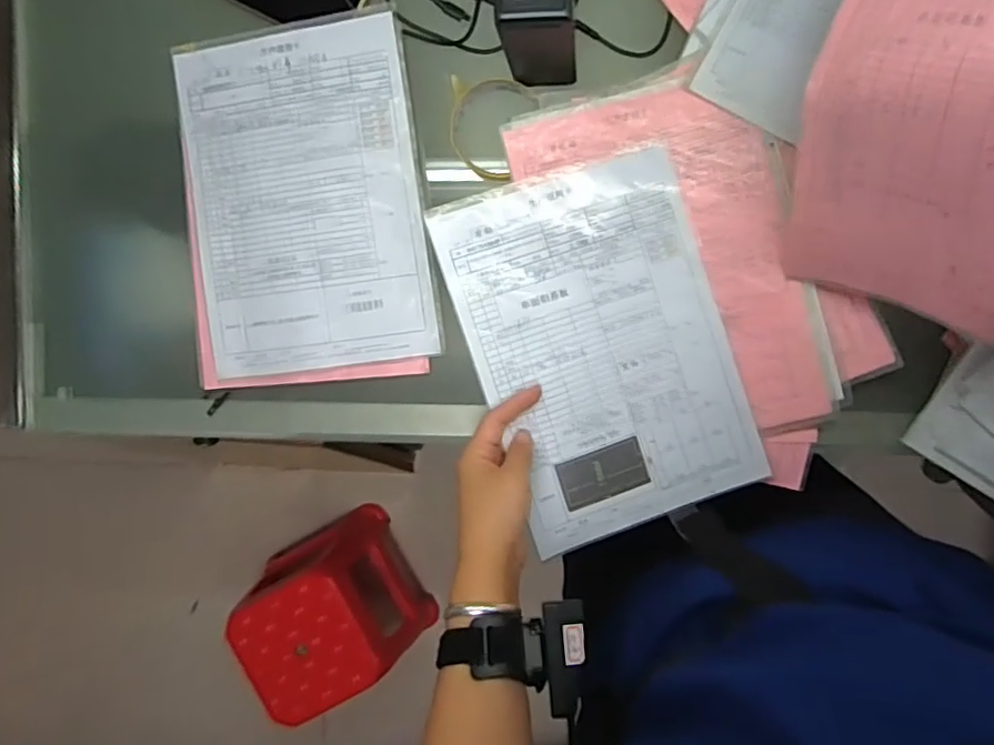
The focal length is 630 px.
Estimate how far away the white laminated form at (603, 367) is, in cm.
53.6
